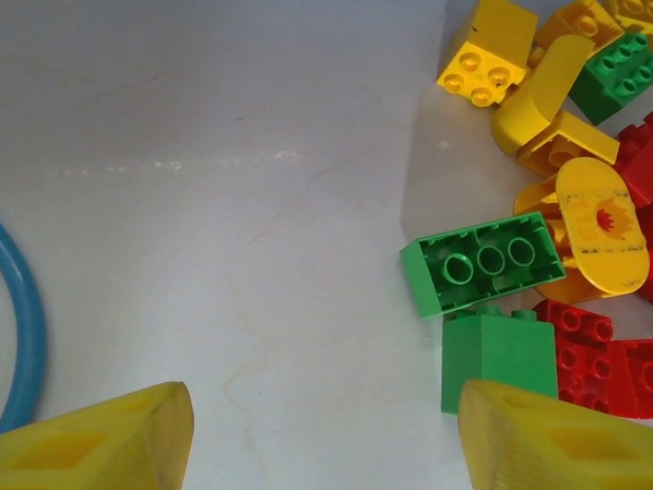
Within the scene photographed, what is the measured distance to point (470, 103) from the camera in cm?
23.2

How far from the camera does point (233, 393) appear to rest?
0.166 metres

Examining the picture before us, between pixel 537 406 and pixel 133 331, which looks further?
pixel 133 331

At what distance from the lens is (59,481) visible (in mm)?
57

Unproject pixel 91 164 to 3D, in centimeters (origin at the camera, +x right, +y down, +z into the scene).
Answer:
(-9.9, -3.4, 17.8)

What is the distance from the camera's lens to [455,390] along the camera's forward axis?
6.79 inches

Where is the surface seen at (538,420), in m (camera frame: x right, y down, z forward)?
(0.035, 0.029, 0.072)

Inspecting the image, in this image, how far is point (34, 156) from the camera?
0.570 feet

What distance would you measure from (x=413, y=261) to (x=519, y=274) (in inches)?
2.04

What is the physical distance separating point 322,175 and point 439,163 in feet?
0.202

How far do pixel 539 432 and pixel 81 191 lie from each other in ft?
0.588

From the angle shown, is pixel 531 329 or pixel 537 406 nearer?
pixel 537 406

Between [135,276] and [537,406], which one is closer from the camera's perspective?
[537,406]

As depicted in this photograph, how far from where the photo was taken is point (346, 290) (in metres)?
0.187

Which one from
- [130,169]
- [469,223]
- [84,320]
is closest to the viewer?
[84,320]

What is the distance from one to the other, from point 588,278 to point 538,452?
143mm

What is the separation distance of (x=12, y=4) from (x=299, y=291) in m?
0.184

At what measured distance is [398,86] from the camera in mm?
225

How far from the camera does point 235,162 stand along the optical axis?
0.632ft

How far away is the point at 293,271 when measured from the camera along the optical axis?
185mm

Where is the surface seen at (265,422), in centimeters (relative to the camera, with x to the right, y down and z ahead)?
(-2.3, 6.9, 16.5)

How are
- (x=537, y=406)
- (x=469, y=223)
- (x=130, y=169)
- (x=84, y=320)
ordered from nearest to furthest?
1. (x=537, y=406)
2. (x=84, y=320)
3. (x=130, y=169)
4. (x=469, y=223)
